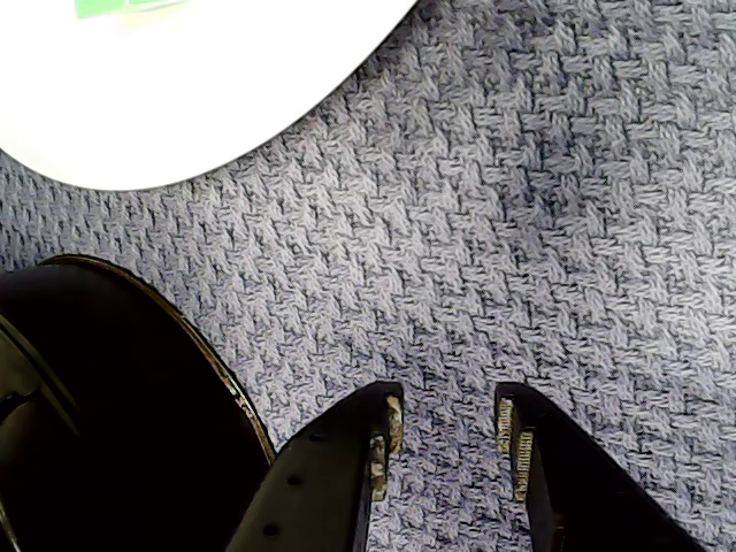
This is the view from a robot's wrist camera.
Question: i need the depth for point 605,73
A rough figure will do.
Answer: 12 cm

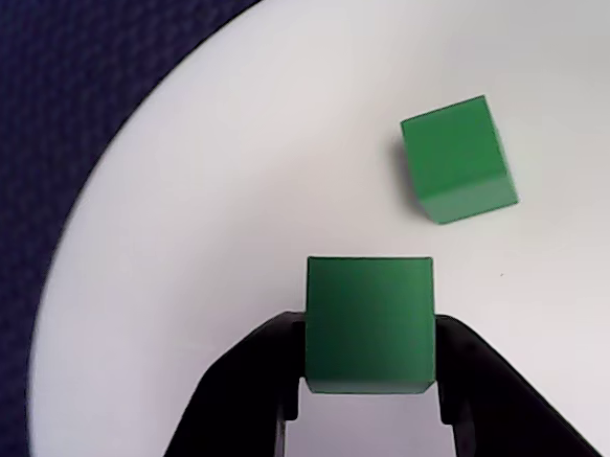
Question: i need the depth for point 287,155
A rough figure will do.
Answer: 20 cm

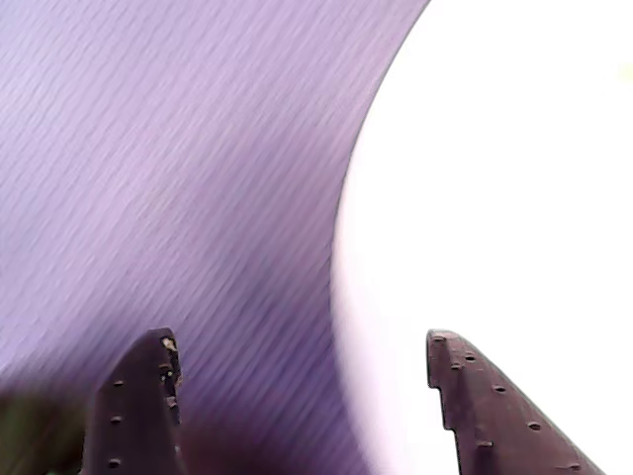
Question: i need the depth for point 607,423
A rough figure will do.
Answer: 18 cm

